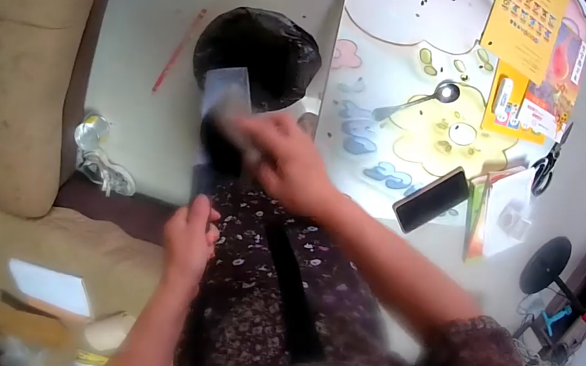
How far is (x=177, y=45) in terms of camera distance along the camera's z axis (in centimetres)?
95.8

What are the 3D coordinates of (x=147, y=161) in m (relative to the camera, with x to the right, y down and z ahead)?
(-0.503, -0.073, 1.128)

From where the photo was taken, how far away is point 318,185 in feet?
1.202

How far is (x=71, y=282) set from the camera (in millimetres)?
825

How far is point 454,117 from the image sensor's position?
0.590 metres

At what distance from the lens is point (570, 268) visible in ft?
5.089

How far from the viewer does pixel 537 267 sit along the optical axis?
155.1cm

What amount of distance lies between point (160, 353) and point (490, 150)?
0.679m

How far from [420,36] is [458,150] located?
0.779 ft

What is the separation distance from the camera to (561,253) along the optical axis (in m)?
1.500

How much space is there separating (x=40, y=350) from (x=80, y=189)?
2.104 feet

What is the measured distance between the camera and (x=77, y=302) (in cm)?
84.4

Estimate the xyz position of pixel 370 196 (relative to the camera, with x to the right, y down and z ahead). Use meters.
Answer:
(0.146, 0.025, 0.642)

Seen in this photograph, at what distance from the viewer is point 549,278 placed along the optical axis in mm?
1604

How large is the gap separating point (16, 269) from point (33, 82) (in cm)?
58.0

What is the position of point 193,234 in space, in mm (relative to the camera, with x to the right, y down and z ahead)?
(-108, 56, 366)
